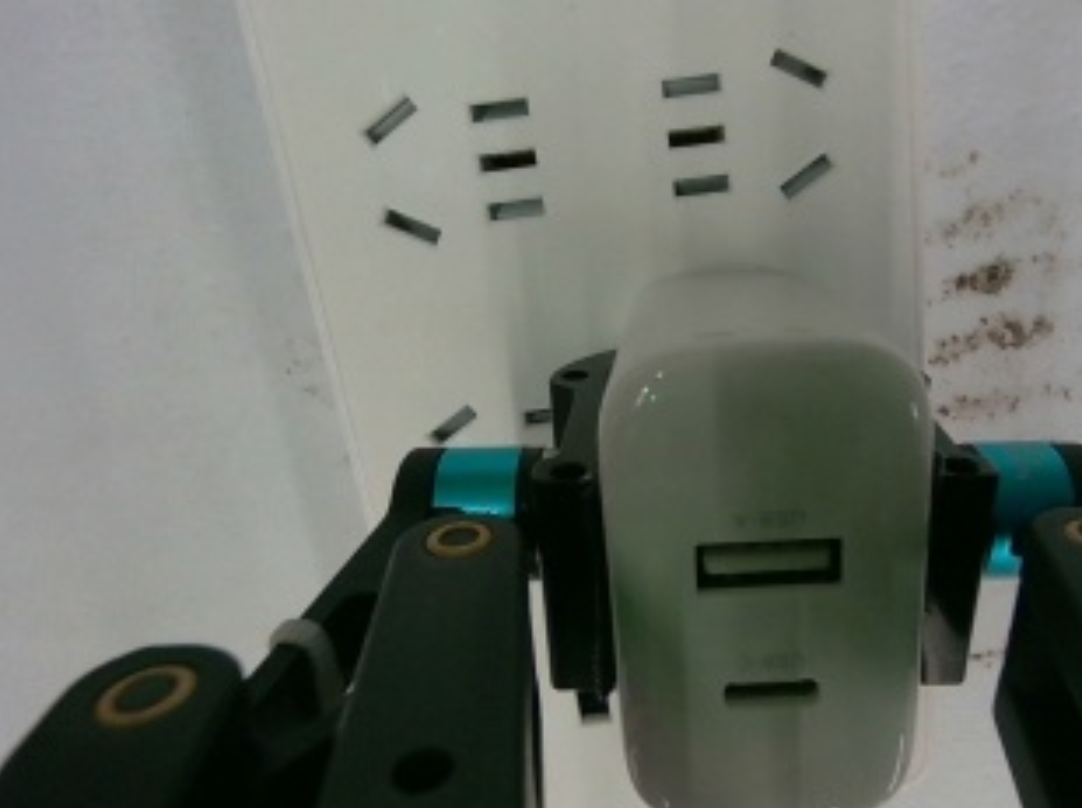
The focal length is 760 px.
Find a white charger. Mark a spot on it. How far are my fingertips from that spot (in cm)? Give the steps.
Where the fingertips would meet: pixel (717, 463), depth ≈ 11.2 cm
White charger: pixel (765, 404), depth ≈ 7.0 cm
Ahead = object depth - fingertip depth = 7.0 - 11.2 = -4.2 cm
Right of the fingertips ≈ 0.1 cm
Down from the fingertips ≈ -0.8 cm
Straight-line distance = √(ahead² + right² + down²) = √((-4.2)² + 0.1² + (-0.8)²) = 4.3 cm
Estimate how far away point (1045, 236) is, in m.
0.135
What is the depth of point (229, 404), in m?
0.138
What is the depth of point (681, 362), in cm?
6.9
